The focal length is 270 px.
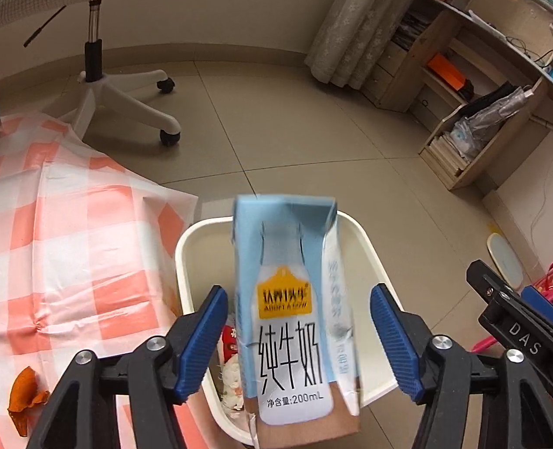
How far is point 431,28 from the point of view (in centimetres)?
88.2

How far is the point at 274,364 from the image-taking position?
0.087m

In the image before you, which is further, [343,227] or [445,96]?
[445,96]

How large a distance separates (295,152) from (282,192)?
190 millimetres

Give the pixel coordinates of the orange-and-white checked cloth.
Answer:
(65, 249)

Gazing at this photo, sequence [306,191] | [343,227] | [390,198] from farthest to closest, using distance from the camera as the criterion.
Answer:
[390,198] → [306,191] → [343,227]

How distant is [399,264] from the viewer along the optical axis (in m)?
0.685

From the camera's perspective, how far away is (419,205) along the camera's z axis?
87.9 centimetres

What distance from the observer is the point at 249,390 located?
83mm

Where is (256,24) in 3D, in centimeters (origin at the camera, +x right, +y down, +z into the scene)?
(-11.6, -94.6, 101.2)

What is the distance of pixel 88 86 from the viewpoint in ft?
1.683

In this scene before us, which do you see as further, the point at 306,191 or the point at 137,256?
the point at 306,191

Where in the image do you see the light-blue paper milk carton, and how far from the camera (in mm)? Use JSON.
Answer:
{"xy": [291, 318], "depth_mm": 95}

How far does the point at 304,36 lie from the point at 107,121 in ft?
3.436

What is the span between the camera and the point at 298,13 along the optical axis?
1.014 meters

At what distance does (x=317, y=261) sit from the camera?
0.347 ft

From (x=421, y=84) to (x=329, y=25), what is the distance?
649 mm

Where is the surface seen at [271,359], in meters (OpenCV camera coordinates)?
(-0.003, 0.048, 0.088)

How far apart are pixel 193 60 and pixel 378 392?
4.415 ft
